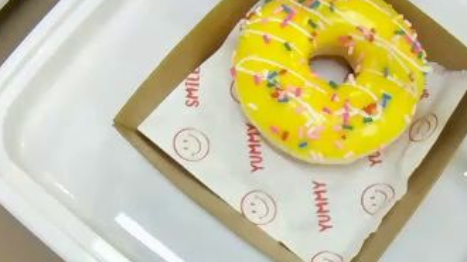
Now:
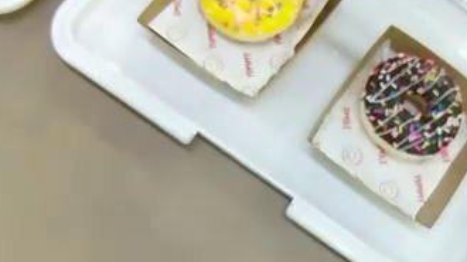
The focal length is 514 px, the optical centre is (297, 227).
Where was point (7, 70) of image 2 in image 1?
out of view
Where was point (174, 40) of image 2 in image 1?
[186, 157]
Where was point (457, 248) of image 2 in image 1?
out of view
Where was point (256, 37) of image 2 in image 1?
[340, 159]
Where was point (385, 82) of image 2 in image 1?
out of view
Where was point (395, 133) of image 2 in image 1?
out of view
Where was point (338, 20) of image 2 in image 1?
out of view
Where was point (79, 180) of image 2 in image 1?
out of view
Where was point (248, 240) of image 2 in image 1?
out of view
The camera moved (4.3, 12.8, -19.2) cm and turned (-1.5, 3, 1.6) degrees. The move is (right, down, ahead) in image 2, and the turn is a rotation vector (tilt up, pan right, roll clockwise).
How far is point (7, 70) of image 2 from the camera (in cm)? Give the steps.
Match in image 1: out of view, so can't triangulate
Depth by eye ≈ 41.5 cm
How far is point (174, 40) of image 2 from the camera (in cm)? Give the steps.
Match in image 1: (186, 157)
Lens distortion: too large to triangulate
Depth by eye ≈ 42.7 cm
